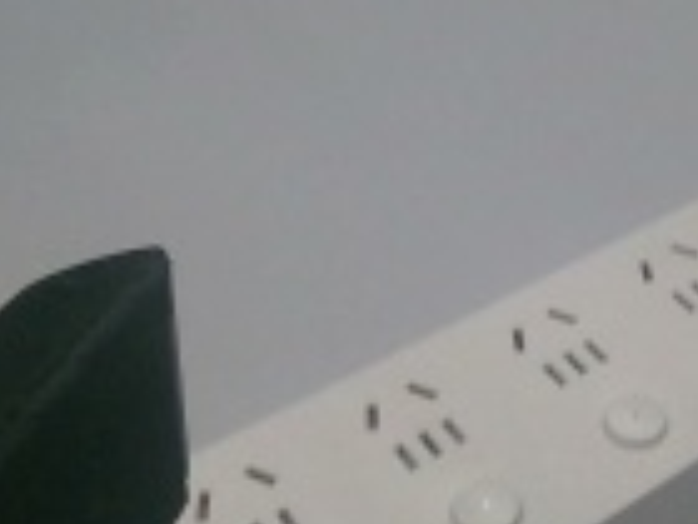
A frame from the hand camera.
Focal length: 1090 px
distance from camera to the strip located at (530, 461) (centimeters)? -> Maybe 24.0 centimetres.
distance from camera to the spot at pixel (281, 37) (centimeters)? -> Maybe 43.7 centimetres.
distance from camera to the spot at pixel (690, 52) (centimeters)? -> Maybe 41.0 centimetres.
distance from camera to the spot at pixel (516, 147) (centimeters)? -> Maybe 37.5 centimetres.
distance from camera to the spot at pixel (366, 217) (centimeters)? -> Maybe 35.4 centimetres.
distance from camera to the spot at pixel (610, 127) (centimeters)? -> Maybe 37.9 centimetres.
